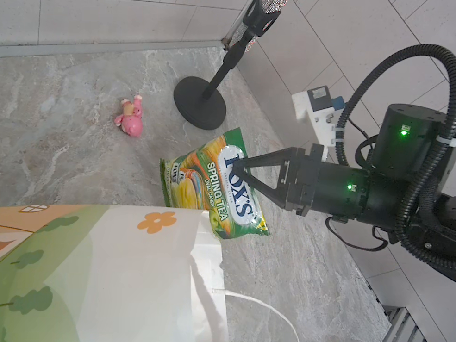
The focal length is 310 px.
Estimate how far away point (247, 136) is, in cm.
68.1
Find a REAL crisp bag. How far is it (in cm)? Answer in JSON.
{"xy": [199, 183], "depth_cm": 41.1}
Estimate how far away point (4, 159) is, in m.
0.402
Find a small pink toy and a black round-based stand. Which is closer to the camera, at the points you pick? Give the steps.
Small pink toy: pixel (128, 120), depth ~ 50.0 cm
Black round-based stand: pixel (202, 110), depth ~ 62.1 cm
Compare the depths: 50.0 < 62.1
Closer: small pink toy
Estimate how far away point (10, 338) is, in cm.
17.5
